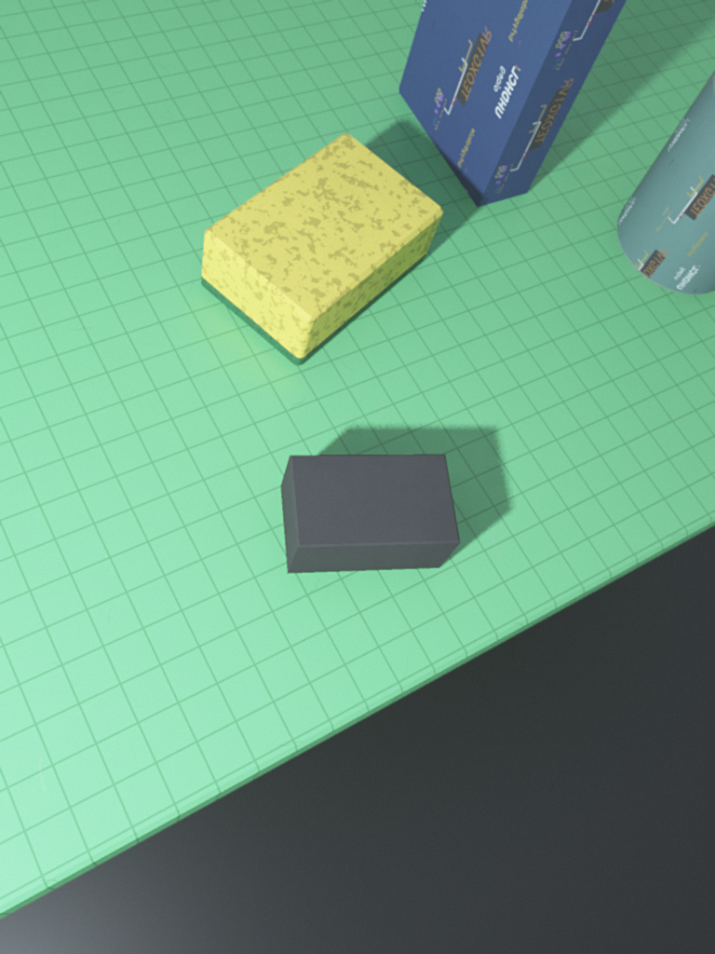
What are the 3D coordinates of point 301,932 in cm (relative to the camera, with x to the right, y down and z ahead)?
(-5.9, 47.6, 92.0)

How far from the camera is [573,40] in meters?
0.412

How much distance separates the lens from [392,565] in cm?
38.7

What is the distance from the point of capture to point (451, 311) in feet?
1.526

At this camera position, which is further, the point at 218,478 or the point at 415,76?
the point at 415,76

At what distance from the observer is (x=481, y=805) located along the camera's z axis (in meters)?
1.014

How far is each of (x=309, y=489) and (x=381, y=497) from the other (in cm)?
3.1

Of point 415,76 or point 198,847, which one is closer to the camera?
point 415,76

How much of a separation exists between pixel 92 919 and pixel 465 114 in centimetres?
82.8

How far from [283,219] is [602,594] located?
34.51 inches

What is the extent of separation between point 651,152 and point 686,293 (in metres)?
0.114

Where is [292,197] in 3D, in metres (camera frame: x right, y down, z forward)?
(-0.031, -0.135, 0.425)

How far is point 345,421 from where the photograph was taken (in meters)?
0.423

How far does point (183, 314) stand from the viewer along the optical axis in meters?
0.430

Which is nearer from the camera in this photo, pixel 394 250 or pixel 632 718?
pixel 394 250

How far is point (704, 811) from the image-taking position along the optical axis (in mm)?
1065

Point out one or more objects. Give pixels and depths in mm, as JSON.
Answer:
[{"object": "box", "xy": [367, 512], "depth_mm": 367}]

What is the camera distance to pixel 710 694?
1.135m
